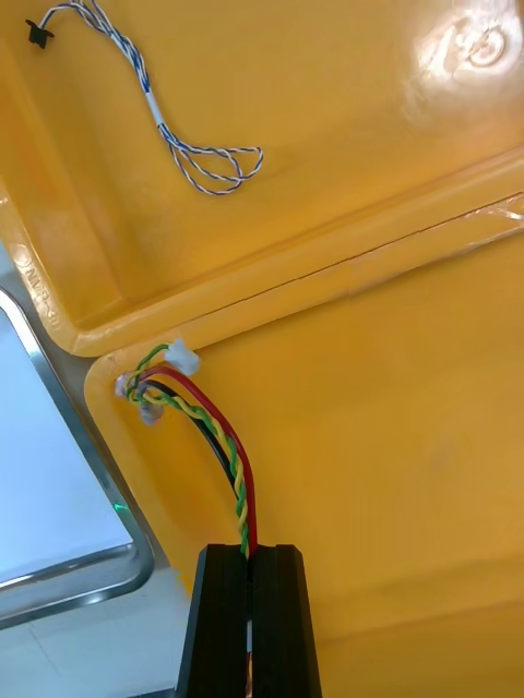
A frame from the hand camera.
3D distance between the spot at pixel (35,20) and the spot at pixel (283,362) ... 10.2 in
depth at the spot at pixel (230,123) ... 10.2 in
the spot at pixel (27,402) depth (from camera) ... 12.8 in
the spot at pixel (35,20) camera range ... 10.1 in
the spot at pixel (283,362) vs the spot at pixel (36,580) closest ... the spot at pixel (283,362)
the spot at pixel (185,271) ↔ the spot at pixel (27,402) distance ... 6.4 in
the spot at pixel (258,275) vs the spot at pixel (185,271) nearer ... the spot at pixel (258,275)
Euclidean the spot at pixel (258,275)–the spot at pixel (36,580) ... 13.1 in
